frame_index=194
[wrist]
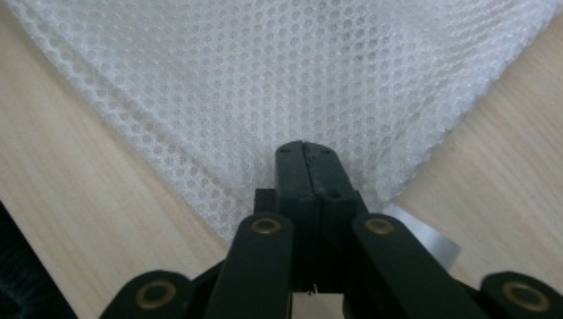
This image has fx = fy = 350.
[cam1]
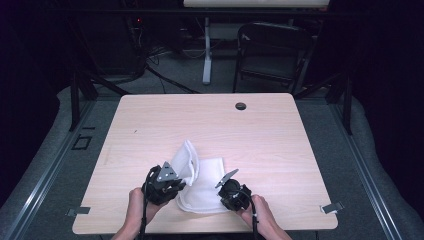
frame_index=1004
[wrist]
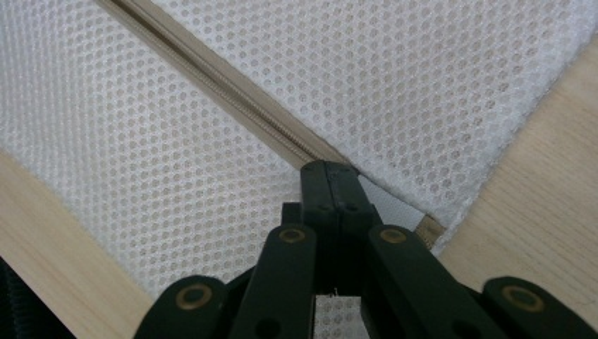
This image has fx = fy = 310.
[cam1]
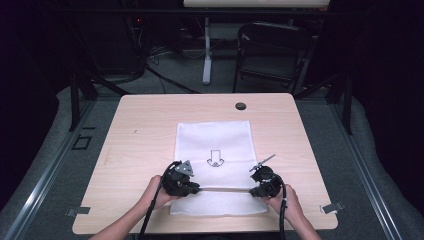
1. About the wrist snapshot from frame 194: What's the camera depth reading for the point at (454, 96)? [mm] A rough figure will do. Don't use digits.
one hundred one millimetres
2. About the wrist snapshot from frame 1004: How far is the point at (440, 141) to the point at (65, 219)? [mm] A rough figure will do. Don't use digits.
one hundred fifty-four millimetres
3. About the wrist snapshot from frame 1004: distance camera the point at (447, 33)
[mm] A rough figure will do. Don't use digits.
one hundred five millimetres
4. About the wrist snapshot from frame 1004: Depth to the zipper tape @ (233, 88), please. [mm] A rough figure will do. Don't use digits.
one hundred twenty millimetres
